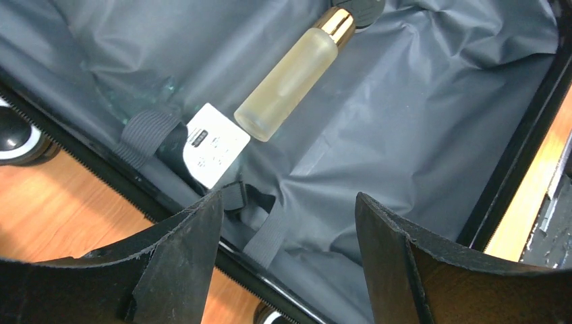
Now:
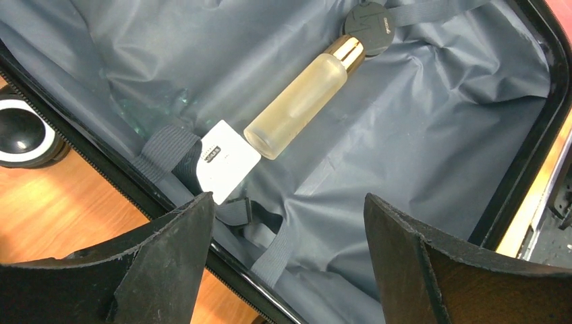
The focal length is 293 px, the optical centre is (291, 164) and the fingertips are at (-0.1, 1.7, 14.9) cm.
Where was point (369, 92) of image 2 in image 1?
[363, 65]
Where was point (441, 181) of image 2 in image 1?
[446, 151]
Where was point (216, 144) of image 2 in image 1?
[203, 127]
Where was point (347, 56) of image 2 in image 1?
[336, 29]
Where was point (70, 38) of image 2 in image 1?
[45, 30]
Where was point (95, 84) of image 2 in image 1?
[77, 76]
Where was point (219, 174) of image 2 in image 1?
[208, 158]
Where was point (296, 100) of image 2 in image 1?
[285, 78]
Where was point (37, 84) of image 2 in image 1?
[18, 83]
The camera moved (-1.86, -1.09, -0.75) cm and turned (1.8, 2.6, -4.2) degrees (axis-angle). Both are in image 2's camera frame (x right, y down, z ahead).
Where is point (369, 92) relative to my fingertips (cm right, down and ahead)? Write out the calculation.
In image 1: (363, 65)
Lens distortion: small
With the camera's turn undone = (363, 65) rotated by (-1.8, -2.6, 4.2) degrees = (355, 81)
Shift in x = 355 - 369 = -14 px
Pixels from centre = 355 - 291 = 64 px
Depth = (focal length * move right - pixels from centre * move ahead) / shift = (293 * (-1.86) - 64 * (-0.75)) / (-14) = (-544.98 - (-48)) / (-14) = -496.98 / (-14) = 35.5 cm
Right of the camera = (x - centre x) * depth / focal length = (369 - 291) * 35.5 / 293 = 9.5 cm
Down from the camera = (y - centre y) * depth / focal length = (92 - 164) * 35.5 / 293 = -8.7 cm
From the fingertips = (right, down, depth) - fingertips = (9.5, -8.7, 35.5) - (-0.1, 1.7, 14.9) = (9.6, -10.4, 20.6) cm
Between the fingers? no
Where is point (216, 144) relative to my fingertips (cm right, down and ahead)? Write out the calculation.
In image 1: (203, 127)
Lens distortion: small
With the camera's turn undone = (203, 127) rotated by (-1.8, -2.6, 4.2) degrees = (191, 129)
Shift in x = 191 - 216 = -25 px
Pixels from centre = 191 - 291 = -100 px
Depth = (focal length * move right - pixels from centre * move ahead) / shift = (293 * (-1.86) - (-100) * (-0.75)) / (-25) = (-544.98 - 75) / (-25) = -619.98 / (-25) = 24.8 cm
Right of the camera = (x - centre x) * depth / focal length = (216 - 291) * 24.8 / 293 = -6.3 cm
Down from the camera = (y - centre y) * depth / focal length = (144 - 164) * 24.8 / 293 = -1.7 cm
From the fingertips = (right, down, depth) - fingertips = (-6.3, -1.7, 24.8) - (-0.1, 1.7, 14.9) = (-6.2, -3.4, 9.9) cm
Between the fingers? no
